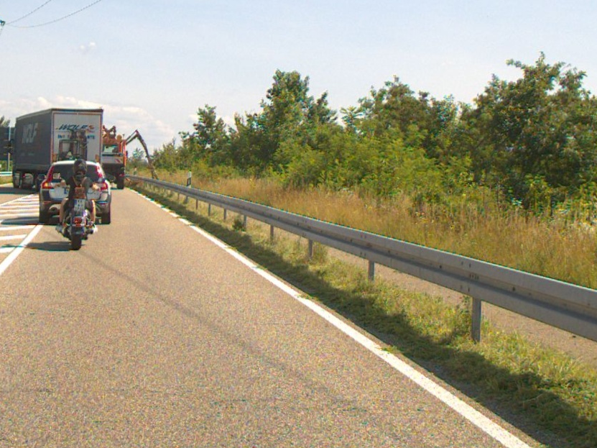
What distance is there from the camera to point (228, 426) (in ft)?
22.7

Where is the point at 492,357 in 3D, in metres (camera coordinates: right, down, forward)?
(1.46, 0.96, 9.12)

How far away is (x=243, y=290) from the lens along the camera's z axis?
14.2 meters

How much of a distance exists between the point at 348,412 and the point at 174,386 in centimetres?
127

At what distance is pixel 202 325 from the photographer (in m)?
11.0

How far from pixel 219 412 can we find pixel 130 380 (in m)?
1.22

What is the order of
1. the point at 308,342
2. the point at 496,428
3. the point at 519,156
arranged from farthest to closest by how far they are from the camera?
the point at 519,156, the point at 308,342, the point at 496,428

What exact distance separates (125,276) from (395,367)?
23.9 ft

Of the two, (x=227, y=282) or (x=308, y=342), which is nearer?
(x=308, y=342)

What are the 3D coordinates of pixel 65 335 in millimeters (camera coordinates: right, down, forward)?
(-2063, 944, 10185)

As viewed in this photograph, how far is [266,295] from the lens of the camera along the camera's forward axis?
13.9 meters

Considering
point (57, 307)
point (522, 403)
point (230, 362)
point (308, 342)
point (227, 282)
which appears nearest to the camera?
point (522, 403)

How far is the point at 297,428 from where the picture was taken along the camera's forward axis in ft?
22.5

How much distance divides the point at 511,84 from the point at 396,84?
60.6 ft

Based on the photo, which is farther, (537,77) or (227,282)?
(537,77)

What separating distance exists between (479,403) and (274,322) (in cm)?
396

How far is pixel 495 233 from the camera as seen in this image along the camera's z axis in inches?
762

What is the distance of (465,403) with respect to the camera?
321 inches

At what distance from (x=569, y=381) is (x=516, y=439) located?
4.42 ft

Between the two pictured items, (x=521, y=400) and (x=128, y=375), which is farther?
(x=128, y=375)

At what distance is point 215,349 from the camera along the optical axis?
384 inches

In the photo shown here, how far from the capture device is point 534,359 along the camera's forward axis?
916 centimetres

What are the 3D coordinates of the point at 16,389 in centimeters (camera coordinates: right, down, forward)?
(-191, 107, 777)
